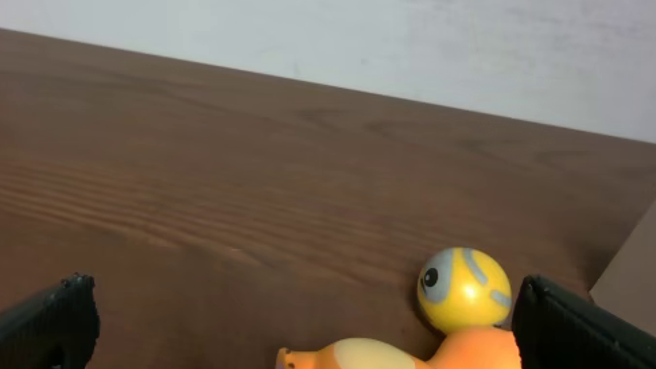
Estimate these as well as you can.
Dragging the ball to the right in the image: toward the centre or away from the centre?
Away from the centre
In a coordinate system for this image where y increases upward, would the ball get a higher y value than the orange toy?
Yes
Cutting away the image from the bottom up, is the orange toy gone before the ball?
Yes
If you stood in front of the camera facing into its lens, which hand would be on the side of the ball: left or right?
Left
